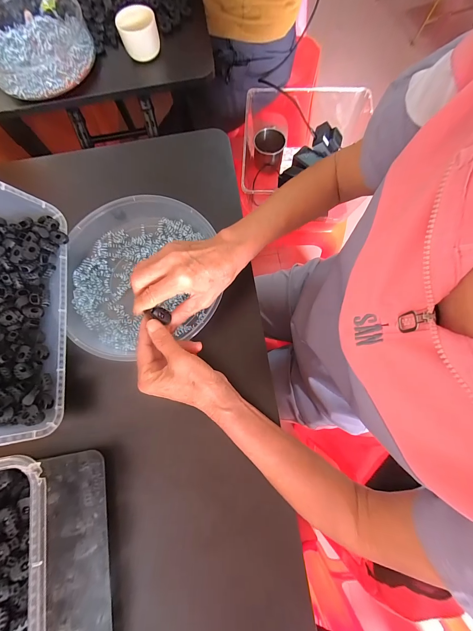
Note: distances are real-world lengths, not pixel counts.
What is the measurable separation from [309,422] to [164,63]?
0.732 meters

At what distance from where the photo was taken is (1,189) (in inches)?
12.54

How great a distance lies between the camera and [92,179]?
492 mm

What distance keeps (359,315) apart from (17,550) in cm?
40.3

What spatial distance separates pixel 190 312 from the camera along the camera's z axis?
30.0cm

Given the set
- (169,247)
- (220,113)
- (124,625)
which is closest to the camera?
(169,247)

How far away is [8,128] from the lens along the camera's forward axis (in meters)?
0.531

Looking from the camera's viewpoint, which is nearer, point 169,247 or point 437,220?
point 437,220

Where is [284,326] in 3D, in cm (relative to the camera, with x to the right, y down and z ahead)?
(10.3, 2.4, 56.7)

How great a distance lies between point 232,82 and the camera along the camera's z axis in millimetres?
719

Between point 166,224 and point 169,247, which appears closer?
point 169,247

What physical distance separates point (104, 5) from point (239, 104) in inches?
14.65

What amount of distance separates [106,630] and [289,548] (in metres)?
0.208

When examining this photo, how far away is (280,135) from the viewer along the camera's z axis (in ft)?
2.329

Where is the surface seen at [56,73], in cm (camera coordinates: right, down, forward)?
(-32.1, -43.0, 47.0)

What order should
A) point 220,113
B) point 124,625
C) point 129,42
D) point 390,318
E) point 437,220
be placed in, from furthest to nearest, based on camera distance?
1. point 220,113
2. point 129,42
3. point 124,625
4. point 390,318
5. point 437,220

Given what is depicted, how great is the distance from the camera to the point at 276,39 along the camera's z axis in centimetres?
68.9

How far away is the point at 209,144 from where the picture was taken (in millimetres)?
449

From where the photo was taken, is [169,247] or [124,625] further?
[124,625]

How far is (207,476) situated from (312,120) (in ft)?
2.907

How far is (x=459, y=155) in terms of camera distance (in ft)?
0.562

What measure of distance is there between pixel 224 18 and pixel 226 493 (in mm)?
989

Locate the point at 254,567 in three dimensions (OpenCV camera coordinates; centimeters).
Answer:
(2.0, 29.4, 30.8)
